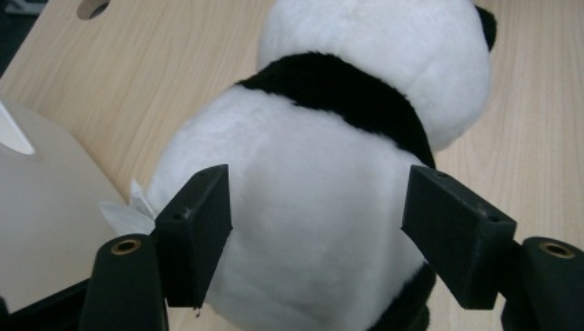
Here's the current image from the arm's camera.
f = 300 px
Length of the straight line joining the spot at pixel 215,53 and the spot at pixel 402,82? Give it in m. 0.227 m
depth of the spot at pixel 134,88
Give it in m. 0.313 m
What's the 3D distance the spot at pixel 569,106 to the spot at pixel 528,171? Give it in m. 0.059 m
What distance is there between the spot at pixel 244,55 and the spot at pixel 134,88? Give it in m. 0.124 m
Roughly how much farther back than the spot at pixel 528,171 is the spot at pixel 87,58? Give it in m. 0.144 m
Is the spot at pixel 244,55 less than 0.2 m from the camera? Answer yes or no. no
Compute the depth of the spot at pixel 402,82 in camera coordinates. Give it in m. 0.132 m
